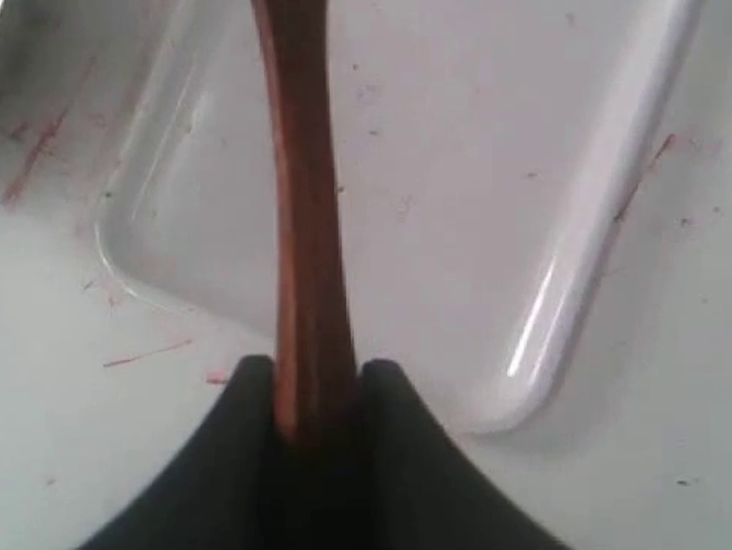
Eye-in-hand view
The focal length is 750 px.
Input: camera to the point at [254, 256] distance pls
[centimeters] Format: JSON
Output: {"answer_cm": 32.7}
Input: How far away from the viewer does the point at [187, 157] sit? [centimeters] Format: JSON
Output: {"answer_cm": 33.4}
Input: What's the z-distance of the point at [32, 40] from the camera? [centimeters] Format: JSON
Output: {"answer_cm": 34.8}
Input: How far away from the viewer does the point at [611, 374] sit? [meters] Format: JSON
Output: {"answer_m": 0.312}
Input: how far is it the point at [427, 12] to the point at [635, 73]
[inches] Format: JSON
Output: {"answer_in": 3.7}
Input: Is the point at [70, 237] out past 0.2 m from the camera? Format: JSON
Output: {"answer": true}
